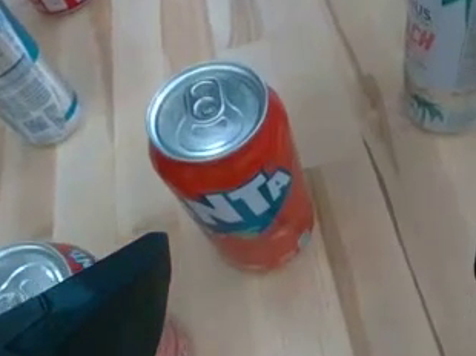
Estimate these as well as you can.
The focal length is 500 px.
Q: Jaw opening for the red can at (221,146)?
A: 5.8 centimetres.
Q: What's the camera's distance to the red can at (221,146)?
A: 20.4 centimetres.
